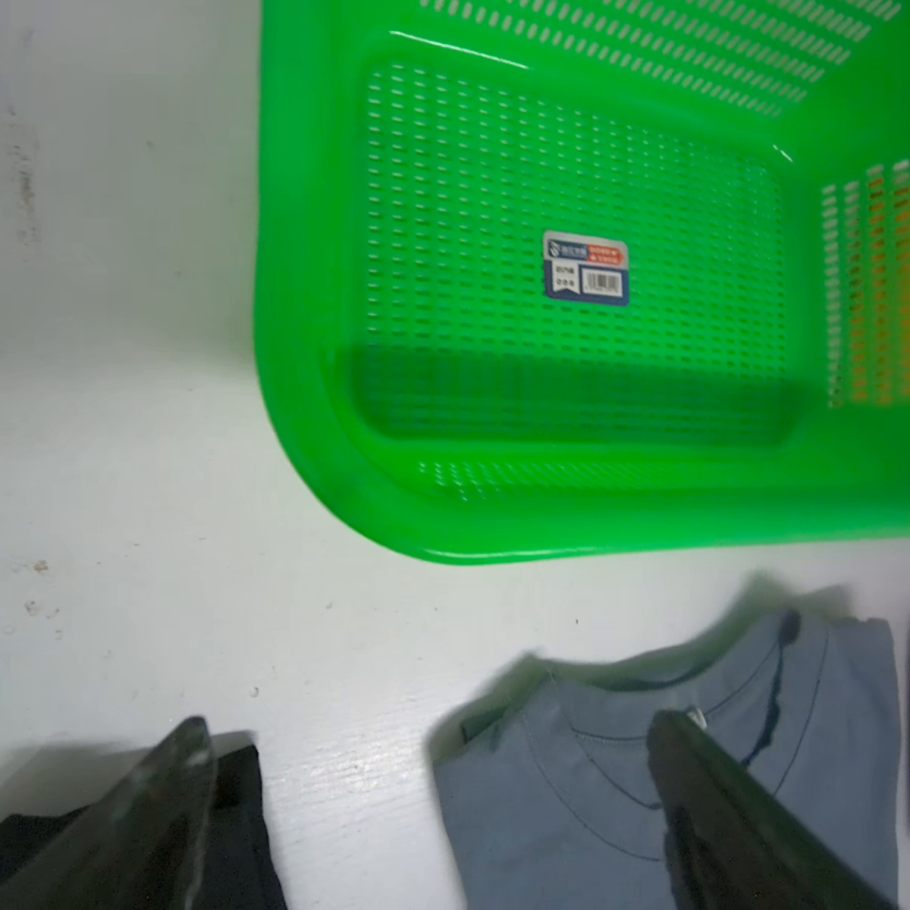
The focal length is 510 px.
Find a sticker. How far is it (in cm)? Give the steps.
Position in the image: (586, 263)
Endpoints: (583, 301), (589, 236)
Apparent size = √((589 − 583)² + (301 − 236)²) = 65 px
Actual size ≈ 3.5 cm
Distance from the camera = focal length × actual size ÷ apparent size = 510 × 3.5 ÷ 65 = 27.5 cm
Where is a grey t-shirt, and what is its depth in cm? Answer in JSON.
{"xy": [546, 788], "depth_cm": 25.2}
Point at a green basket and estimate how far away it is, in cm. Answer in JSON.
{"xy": [641, 276], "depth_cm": 30.1}
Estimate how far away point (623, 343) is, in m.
0.295
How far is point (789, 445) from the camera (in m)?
0.333
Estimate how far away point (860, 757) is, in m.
0.317
